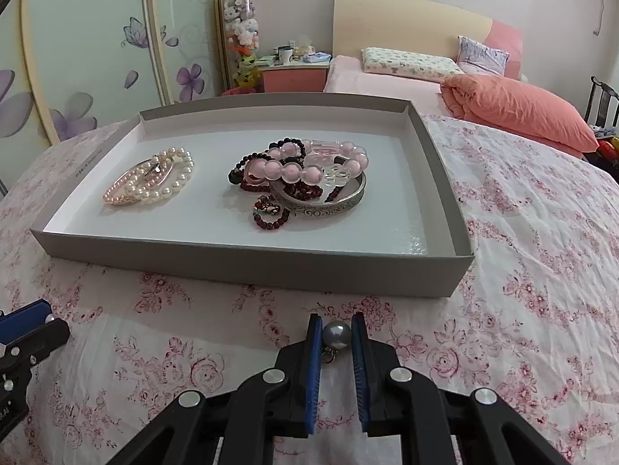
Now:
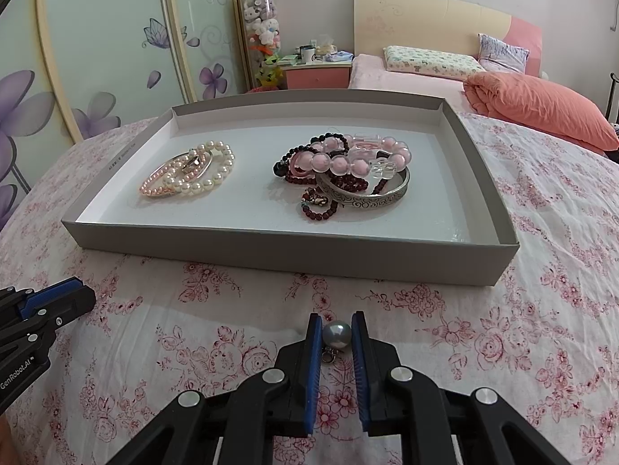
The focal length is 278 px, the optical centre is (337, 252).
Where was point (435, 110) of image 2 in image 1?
[400, 113]
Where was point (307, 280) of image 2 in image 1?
[254, 291]
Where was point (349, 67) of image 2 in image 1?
[326, 68]
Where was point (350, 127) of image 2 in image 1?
[313, 131]
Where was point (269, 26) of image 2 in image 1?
[248, 26]
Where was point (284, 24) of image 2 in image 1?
[263, 25]
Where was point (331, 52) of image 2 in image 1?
[309, 53]
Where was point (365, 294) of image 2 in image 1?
[312, 307]
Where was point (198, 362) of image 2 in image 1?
[151, 373]
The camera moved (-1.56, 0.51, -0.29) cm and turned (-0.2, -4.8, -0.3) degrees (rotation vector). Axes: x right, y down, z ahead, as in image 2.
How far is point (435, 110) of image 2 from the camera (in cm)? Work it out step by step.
Match in image 1: (400, 113)
Lens distortion: too large to triangulate
Depth by eye ≈ 24.7 cm
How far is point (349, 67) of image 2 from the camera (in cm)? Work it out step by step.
Match in image 1: (326, 68)
Lens distortion: too large to triangulate
Depth by eye ≈ 151.5 cm
